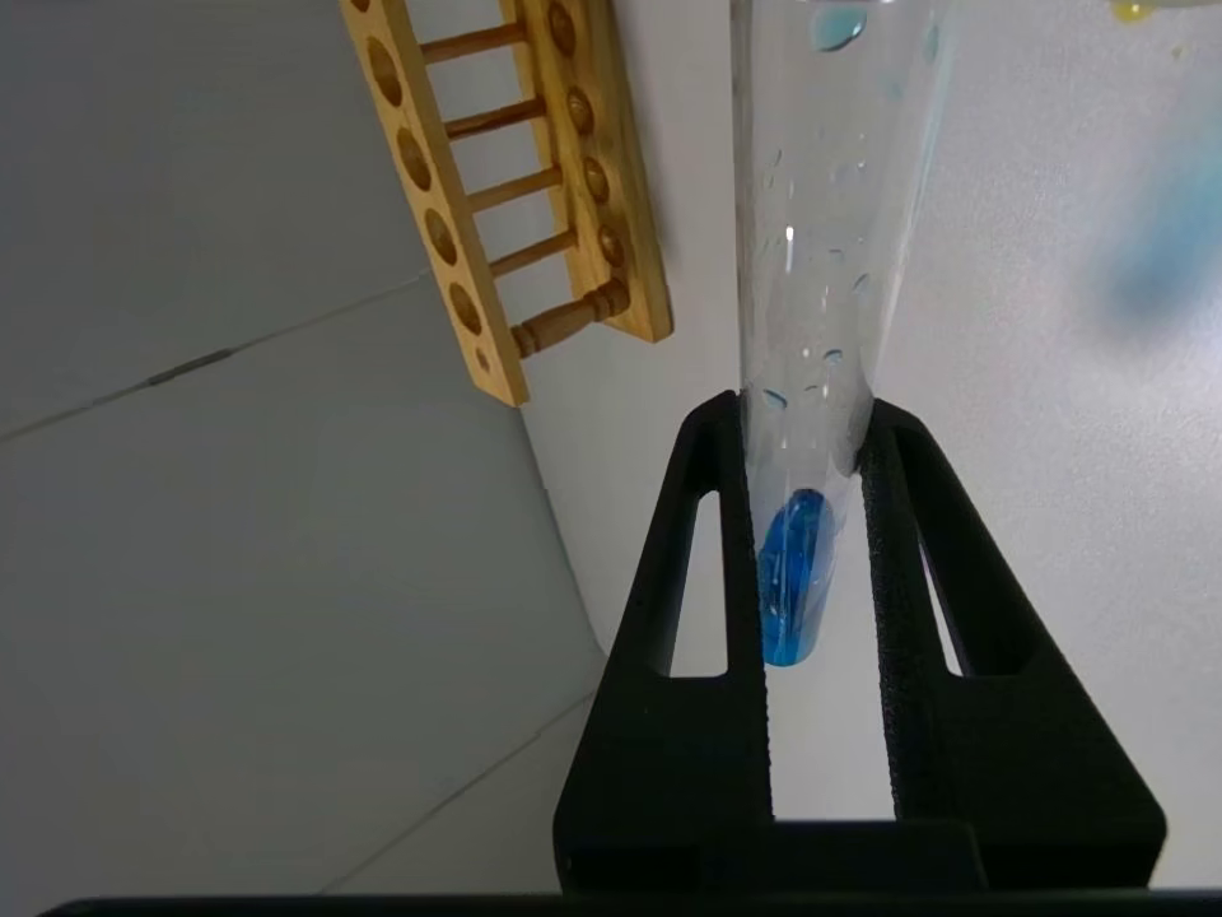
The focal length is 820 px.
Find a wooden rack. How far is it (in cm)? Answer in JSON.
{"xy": [618, 256], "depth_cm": 37.5}
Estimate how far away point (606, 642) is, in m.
0.733
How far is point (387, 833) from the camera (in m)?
0.656
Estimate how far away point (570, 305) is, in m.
0.366
